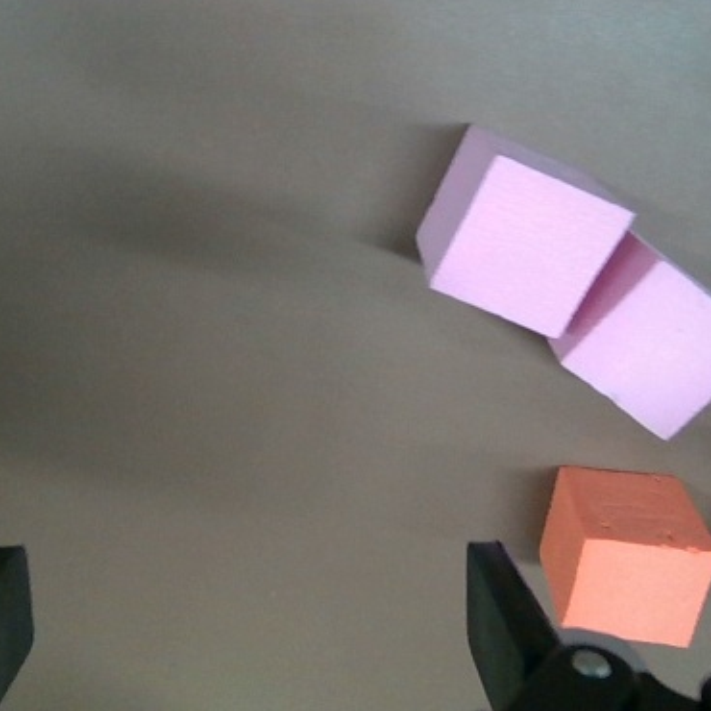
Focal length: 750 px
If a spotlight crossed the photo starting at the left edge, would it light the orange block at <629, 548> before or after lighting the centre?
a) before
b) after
b
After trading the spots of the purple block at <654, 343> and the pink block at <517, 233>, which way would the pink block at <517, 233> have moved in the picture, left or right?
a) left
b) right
b
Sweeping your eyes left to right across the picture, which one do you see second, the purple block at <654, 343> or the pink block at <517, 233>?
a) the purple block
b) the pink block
a
